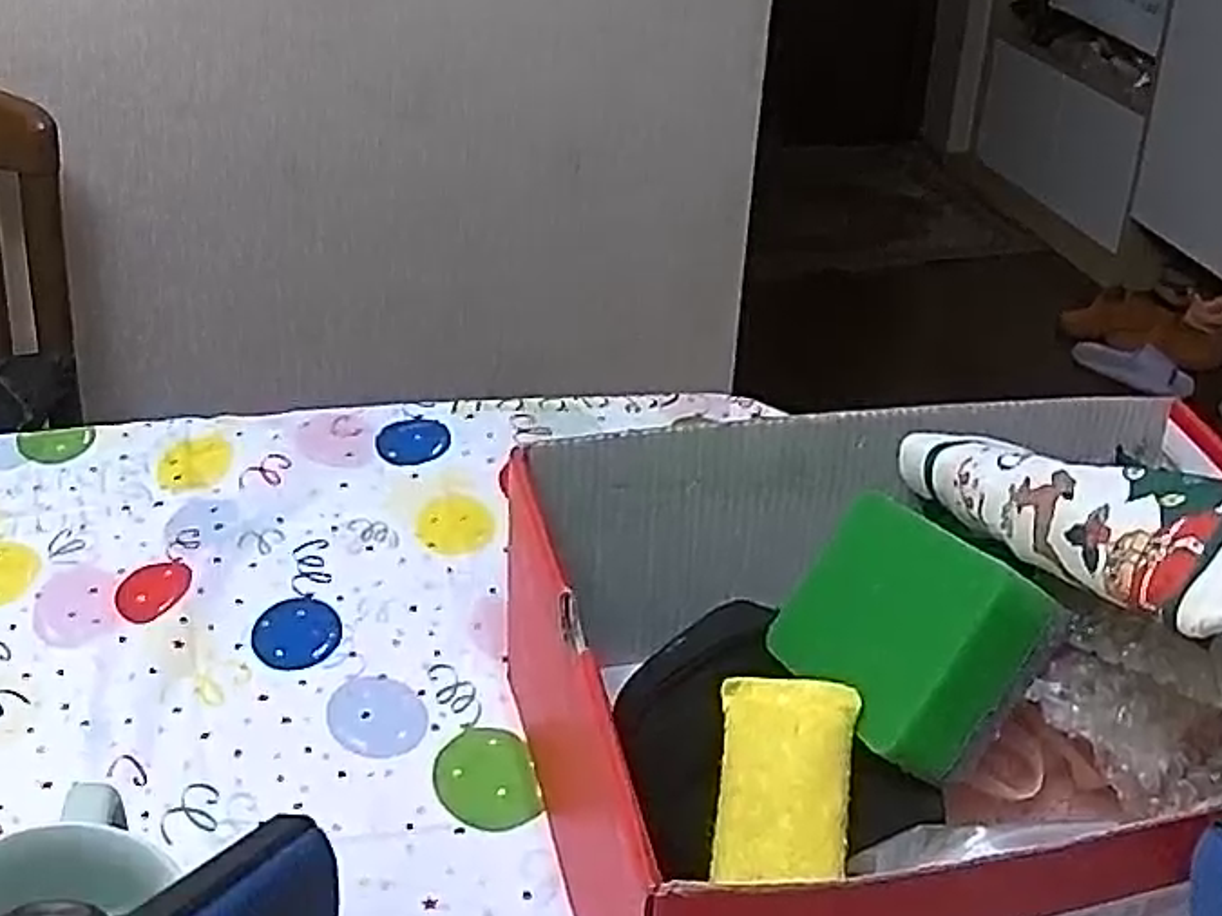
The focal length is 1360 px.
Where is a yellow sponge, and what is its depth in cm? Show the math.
Pixel: (784, 732)
Endpoints: (722, 778), (850, 787)
Span in pixels = √((850 - 722)² + (787 - 778)²) = 128 px
True span ≈ 3.8 cm
Depth = focal length × true span / span in pixels = 1360 × 3.8 / 128 = 40.4 cm
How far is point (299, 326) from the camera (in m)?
1.35
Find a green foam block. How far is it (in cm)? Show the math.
Pixel: (916, 616)
Endpoints: (861, 707), (972, 544)
Span in pixels = √((972 - 861)² + (707 - 544)²) = 197 px
True span ≈ 6.1 cm
Depth = focal length × true span / span in pixels = 1360 × 6.1 / 197 = 42.1 cm
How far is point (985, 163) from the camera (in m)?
3.20
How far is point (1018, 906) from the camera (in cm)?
34.8
